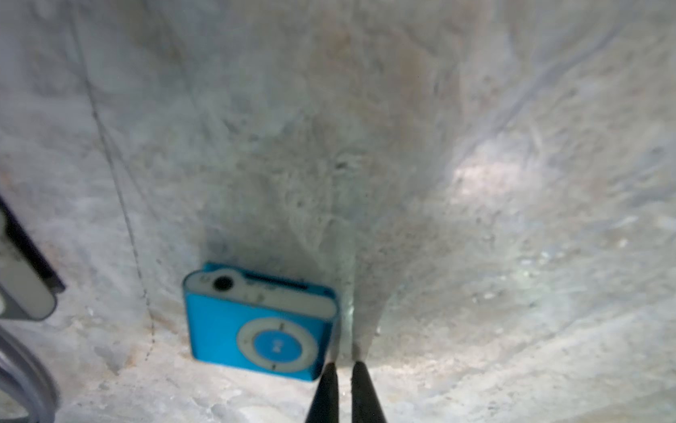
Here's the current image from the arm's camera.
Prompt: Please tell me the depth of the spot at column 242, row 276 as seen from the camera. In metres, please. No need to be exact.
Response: The camera is 0.07m from the spot at column 242, row 276.

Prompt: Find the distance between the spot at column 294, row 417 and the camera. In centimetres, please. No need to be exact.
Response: 12cm from the camera.

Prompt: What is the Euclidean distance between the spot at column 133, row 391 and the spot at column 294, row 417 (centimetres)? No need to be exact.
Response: approx 7cm

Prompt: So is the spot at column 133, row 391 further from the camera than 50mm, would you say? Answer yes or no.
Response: yes

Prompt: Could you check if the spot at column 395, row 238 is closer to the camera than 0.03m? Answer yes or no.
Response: no

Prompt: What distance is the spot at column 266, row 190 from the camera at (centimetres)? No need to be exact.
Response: 6cm or so.

